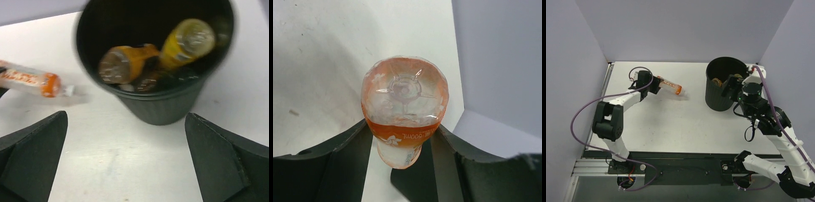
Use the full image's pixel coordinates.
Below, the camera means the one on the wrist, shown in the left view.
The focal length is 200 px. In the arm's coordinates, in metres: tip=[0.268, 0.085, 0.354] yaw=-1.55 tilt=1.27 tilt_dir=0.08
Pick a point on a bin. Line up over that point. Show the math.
Bin: pixel (164, 106)
Where the gripper would land: (157, 157)
Gap right in the picture ≈ 0.026 m
Gap up in the picture ≈ 0.058 m
Picture right, in the arm's axes = (cos(yaw), sin(yaw)) = (cos(-1.55), sin(-1.55)) = (0.021, -1.000)
Picture up, in the arm's axes = (-sin(yaw), cos(yaw)) = (1.000, 0.021)
Move = gap right × picture right + gap up × picture up = 0.026 × (0.021, -1.000) + 0.058 × (1.000, 0.021) = (0.059, -0.025) m
New position = tip + move = (0.268, 0.085) + (0.059, -0.025) = (0.327, 0.060) m
Distance to move = √(0.059² + (-0.025)²) = 0.064 m
Lined up to begin with (within 0.02 m)? 0.064 ≥ 0.02, so no
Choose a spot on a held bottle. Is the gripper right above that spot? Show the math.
Held bottle: pixel (25, 80)
Where the gripper would land: (157, 157)
Gap right in the picture ≈ -0.301 m
Gap up in the picture ≈ 0.173 m
Picture right, in the arm's axes = (cos(yaw), sin(yaw)) = (cos(-1.55), sin(-1.55)) = (0.021, -1.000)
Picture up, in the arm's axes = (-sin(yaw), cos(yaw)) = (1.000, 0.021)
Move = gap right × picture right + gap up × picture up = -0.301 × (0.021, -1.000) + 0.173 × (1.000, 0.021) = (0.167, 0.305) m
New position = tip + move = (0.268, 0.085) + (0.167, 0.305) = (0.435, 0.390) m
Distance to move = √(0.167² + 0.305²) = 0.348 m
Lined up (within 0.02 m)? 0.348 ≥ 0.02, so no
